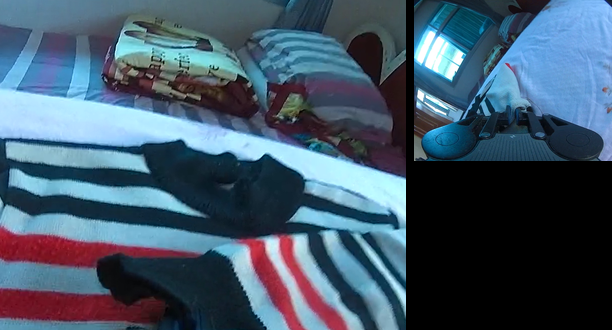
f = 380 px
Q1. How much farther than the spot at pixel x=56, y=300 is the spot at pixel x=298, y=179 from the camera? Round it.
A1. 7 in.

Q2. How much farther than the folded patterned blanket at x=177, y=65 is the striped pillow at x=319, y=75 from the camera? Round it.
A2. 8 in.

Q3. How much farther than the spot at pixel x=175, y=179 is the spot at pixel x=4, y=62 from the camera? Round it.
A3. 31 in.

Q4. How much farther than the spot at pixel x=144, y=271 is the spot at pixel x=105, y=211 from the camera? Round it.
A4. 3 in.

